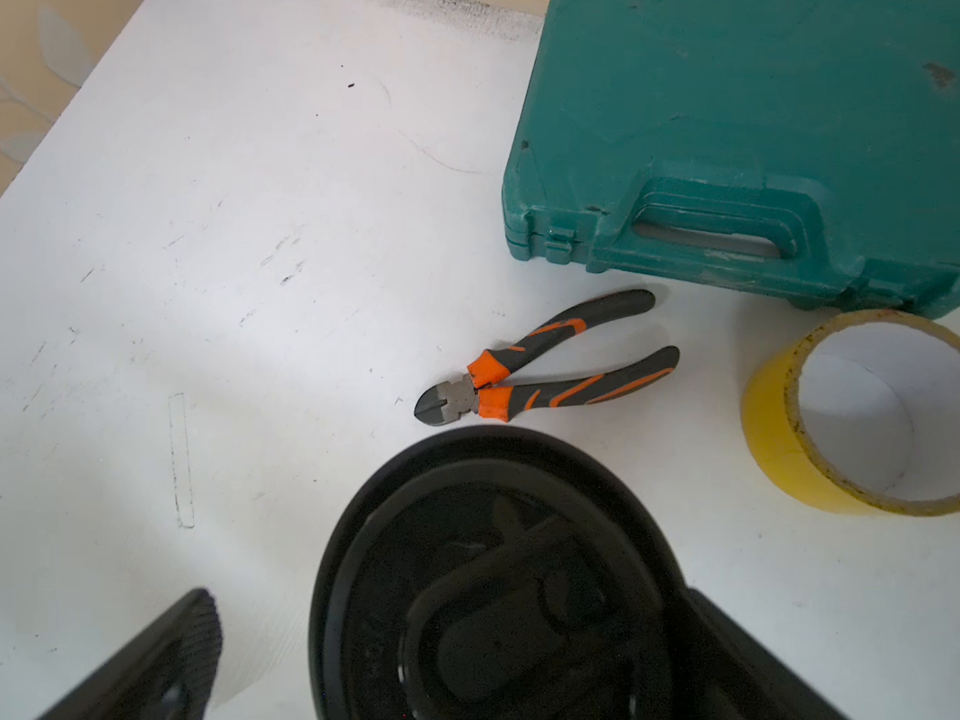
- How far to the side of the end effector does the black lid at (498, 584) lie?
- Right by 1.2 cm
